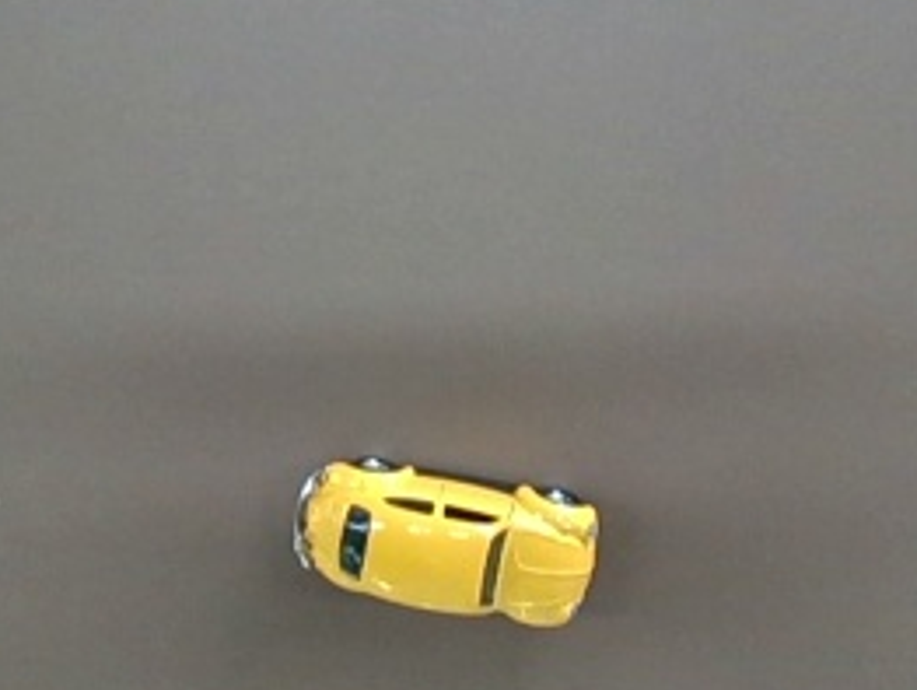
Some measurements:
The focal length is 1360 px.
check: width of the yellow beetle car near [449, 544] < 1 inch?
Nope

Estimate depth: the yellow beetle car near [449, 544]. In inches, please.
19 inches

